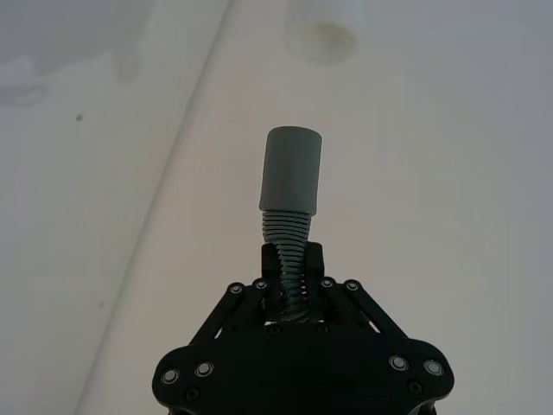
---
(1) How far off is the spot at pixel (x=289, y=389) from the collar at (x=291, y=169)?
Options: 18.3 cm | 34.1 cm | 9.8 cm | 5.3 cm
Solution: 9.8 cm
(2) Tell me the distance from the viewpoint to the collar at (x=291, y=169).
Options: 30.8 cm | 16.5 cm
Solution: 16.5 cm
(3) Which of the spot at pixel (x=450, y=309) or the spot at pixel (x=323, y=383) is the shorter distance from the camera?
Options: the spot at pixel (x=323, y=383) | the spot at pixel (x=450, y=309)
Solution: the spot at pixel (x=323, y=383)
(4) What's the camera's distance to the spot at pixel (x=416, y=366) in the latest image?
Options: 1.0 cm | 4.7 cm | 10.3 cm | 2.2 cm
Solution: 10.3 cm
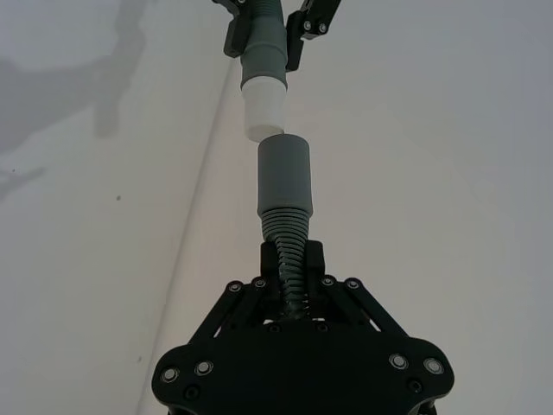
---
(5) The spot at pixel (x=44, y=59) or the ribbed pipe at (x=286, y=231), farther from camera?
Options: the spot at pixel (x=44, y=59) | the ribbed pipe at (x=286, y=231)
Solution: the spot at pixel (x=44, y=59)
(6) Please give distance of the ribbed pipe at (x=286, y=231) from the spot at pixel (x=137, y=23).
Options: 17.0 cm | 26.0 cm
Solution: 26.0 cm
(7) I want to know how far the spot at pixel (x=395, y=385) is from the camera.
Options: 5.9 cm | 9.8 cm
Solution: 9.8 cm
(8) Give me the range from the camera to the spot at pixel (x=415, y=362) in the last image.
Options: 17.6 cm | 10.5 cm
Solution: 10.5 cm
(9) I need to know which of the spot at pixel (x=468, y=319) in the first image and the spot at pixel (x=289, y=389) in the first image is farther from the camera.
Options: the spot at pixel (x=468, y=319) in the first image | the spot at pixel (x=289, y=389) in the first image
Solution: the spot at pixel (x=468, y=319) in the first image
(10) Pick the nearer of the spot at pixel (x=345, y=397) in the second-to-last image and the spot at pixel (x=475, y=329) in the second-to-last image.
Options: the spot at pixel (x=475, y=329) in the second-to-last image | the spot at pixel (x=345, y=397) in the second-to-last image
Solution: the spot at pixel (x=345, y=397) in the second-to-last image
